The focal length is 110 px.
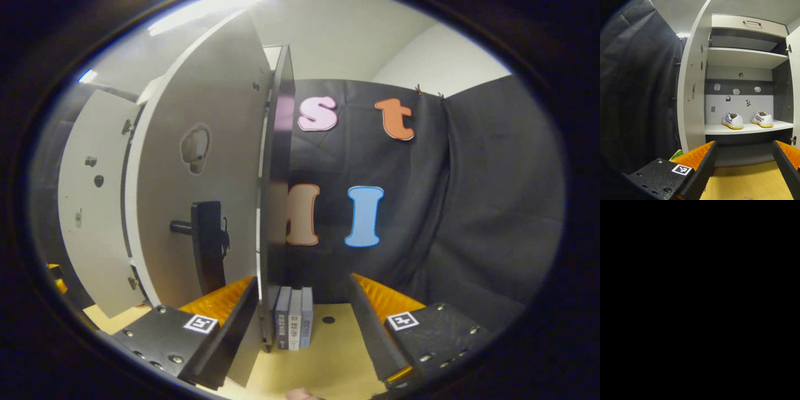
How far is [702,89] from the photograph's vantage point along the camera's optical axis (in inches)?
16.99

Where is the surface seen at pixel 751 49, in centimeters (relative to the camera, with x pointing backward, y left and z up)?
(-65.4, -34.7, 42.7)

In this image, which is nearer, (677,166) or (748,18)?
(677,166)

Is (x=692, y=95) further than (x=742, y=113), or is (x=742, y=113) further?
(x=742, y=113)

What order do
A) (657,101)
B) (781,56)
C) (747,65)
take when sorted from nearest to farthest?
(781,56) < (747,65) < (657,101)

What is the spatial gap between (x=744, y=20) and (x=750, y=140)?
0.891 meters

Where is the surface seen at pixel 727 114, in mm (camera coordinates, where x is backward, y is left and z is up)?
(-582, -145, -95)

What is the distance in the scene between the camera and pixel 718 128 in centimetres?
51.6

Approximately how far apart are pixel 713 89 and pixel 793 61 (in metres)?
0.517

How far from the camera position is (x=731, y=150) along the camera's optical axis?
1.870 feet

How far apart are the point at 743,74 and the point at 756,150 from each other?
1.832 ft

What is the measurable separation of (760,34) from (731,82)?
400mm

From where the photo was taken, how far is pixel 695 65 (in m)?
0.300

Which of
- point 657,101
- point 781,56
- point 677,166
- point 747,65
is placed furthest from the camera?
point 657,101

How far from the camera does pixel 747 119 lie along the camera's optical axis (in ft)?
2.201

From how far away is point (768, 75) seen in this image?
0.636 meters

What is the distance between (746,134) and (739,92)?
1.066 feet

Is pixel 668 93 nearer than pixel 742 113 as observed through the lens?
No

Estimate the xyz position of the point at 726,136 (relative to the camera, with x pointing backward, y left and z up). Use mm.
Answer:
(-669, -153, -274)

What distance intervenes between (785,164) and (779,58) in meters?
0.625

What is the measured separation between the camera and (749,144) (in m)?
0.610

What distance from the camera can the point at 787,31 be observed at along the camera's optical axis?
398 mm

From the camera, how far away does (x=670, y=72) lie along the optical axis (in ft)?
3.542
